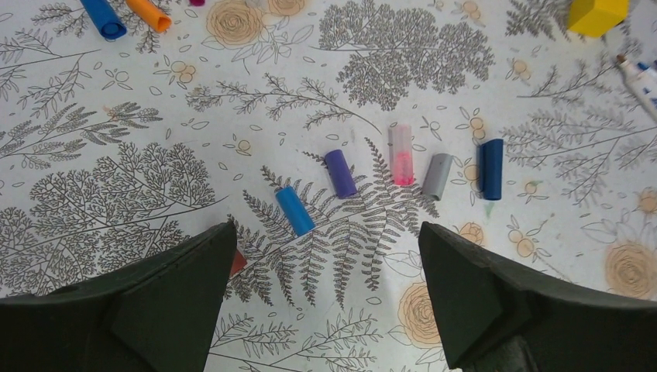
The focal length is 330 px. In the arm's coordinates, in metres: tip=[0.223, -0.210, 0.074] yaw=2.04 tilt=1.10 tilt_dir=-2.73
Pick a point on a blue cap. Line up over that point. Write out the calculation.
Blue cap: at (295, 212)
Where the gripper would land: (315, 241)
Gap right in the picture ~ -0.013 m
Gap up in the picture ~ 0.017 m
Picture right, in the arm's axes = (cos(yaw), sin(yaw)) = (cos(2.04), sin(2.04)) = (-0.452, 0.892)
Picture up, in the arm's axes = (-sin(yaw), cos(yaw)) = (-0.892, -0.452)
Move = gap right * picture right + gap up * picture up = -0.013 * (-0.452, 0.892) + 0.017 * (-0.892, -0.452) = (-0.009, -0.019) m
Goal = tip + move = (0.223, -0.210) + (-0.009, -0.019) = (0.214, -0.229) m
Distance to move = sqrt((-0.009)**2 + (-0.019)**2) = 0.021 m
Already lined up (within 0.02 m)? 0.021 >= 0.02, so no
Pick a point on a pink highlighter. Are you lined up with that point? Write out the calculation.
Pink highlighter: at (402, 141)
Where the gripper would land: (315, 241)
Gap right in the picture ~ 0.056 m
Gap up in the picture ~ 0.065 m
Picture right, in the arm's axes = (cos(yaw), sin(yaw)) = (cos(2.04), sin(2.04)) = (-0.452, 0.892)
Picture up, in the arm's axes = (-sin(yaw), cos(yaw)) = (-0.892, -0.452)
Move = gap right * picture right + gap up * picture up = 0.056 * (-0.452, 0.892) + 0.065 * (-0.892, -0.452) = (-0.083, 0.021) m
Goal = tip + move = (0.223, -0.210) + (-0.083, 0.021) = (0.140, -0.189) m
Distance to move = sqrt((-0.083)**2 + 0.021**2) = 0.086 m
Lined up (within 0.02 m)? 0.086 >= 0.02, so no
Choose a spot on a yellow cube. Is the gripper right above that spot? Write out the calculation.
Yellow cube: at (587, 21)
Where the gripper would land: (315, 241)
Gap right in the picture ~ 0.203 m
Gap up in the picture ~ 0.163 m
Picture right, in the arm's axes = (cos(yaw), sin(yaw)) = (cos(2.04), sin(2.04)) = (-0.452, 0.892)
Picture up, in the arm's axes = (-sin(yaw), cos(yaw)) = (-0.892, -0.452)
Move = gap right * picture right + gap up * picture up = 0.203 * (-0.452, 0.892) + 0.163 * (-0.892, -0.452) = (-0.237, 0.107) m
Goal = tip + move = (0.223, -0.210) + (-0.237, 0.107) = (-0.014, -0.103) m
Distance to move = sqrt((-0.237)**2 + 0.107**2) = 0.260 m
Lined up (within 0.02 m)? 0.260 >= 0.02, so no
